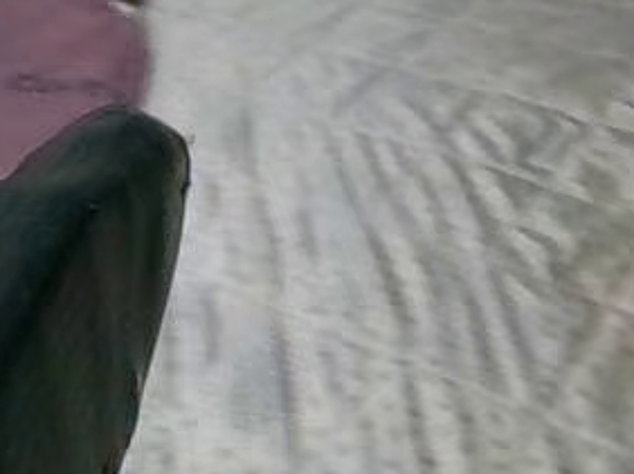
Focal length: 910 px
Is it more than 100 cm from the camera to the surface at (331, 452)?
No.
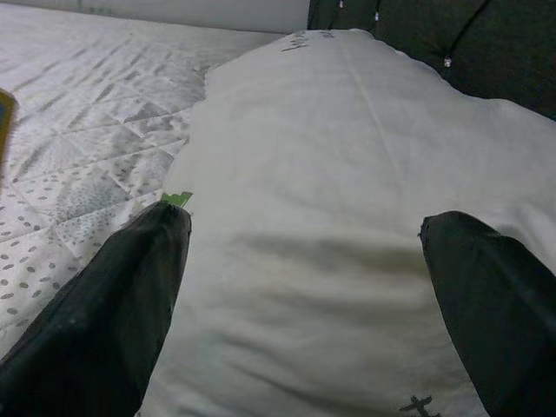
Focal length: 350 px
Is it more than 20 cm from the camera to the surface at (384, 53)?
Yes.
